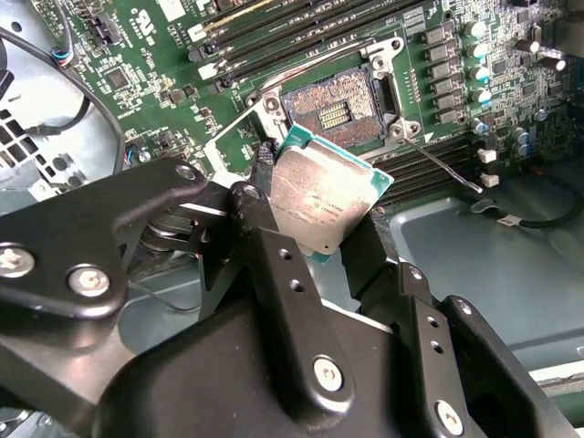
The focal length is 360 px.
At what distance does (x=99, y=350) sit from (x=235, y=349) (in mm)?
23

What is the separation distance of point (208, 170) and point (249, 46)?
0.090 meters

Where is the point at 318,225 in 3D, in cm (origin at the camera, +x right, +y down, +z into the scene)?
(1.2, 0.4, 14.9)

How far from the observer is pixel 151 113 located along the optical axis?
23.9cm

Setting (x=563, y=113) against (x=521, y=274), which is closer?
(x=521, y=274)

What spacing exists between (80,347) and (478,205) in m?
0.259

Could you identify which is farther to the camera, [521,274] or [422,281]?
[521,274]

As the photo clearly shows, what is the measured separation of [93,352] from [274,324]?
0.105ft

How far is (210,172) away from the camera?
26.3 cm

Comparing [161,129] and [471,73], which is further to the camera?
[161,129]

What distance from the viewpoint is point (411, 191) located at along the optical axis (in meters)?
0.270

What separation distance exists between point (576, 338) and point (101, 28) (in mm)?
296

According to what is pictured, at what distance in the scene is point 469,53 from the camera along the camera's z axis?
0.216m

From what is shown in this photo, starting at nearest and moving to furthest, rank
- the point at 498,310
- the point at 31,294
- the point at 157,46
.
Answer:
the point at 31,294 < the point at 498,310 < the point at 157,46

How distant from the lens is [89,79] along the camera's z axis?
0.227 metres

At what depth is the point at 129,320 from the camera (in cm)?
30.4

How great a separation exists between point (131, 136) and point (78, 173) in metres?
0.063

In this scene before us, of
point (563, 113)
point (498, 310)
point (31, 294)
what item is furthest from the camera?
point (563, 113)

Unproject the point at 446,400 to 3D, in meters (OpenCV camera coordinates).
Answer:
(0.031, 0.036, 0.071)

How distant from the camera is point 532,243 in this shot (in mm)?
218

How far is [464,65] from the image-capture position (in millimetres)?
222

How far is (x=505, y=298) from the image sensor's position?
0.646ft

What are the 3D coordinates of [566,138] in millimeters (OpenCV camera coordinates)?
(191, -55, 248)
